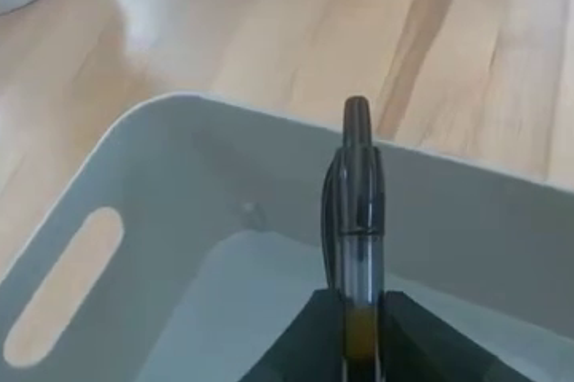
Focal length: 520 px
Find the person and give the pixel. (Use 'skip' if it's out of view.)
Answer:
skip
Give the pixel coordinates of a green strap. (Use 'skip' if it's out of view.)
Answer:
skip
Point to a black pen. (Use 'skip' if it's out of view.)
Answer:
(356,222)
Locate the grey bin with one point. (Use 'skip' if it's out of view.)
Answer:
(110,268)
